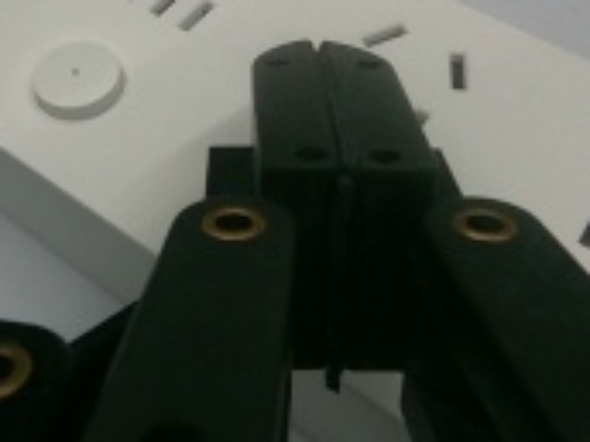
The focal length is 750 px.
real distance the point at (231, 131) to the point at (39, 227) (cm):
4.3
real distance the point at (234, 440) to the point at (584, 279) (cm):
3.7
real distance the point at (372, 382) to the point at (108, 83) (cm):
6.1
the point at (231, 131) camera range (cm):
11.1
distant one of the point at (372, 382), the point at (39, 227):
point at (39, 227)
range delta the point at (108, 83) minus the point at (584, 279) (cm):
4.4
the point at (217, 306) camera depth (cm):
6.5
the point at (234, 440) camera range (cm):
5.3
